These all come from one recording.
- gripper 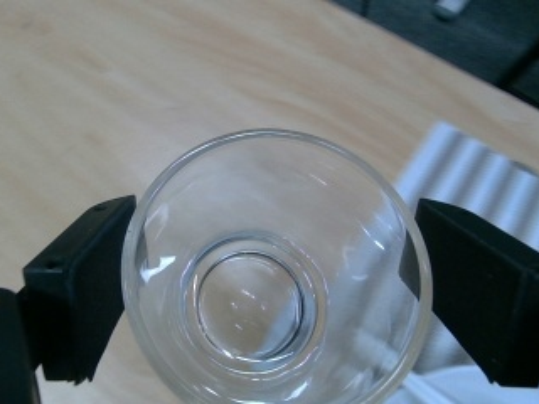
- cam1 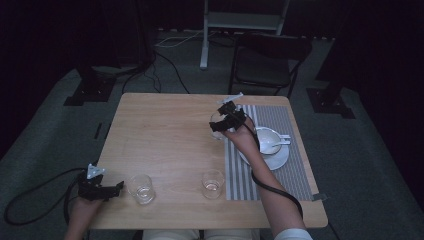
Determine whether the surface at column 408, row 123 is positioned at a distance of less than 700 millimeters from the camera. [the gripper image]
yes
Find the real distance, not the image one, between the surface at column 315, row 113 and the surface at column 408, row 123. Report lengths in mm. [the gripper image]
75 millimeters
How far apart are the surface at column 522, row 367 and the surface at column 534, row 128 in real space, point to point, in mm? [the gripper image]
307 millimeters
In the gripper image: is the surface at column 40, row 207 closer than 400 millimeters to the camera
yes
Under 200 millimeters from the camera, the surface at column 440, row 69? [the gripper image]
no
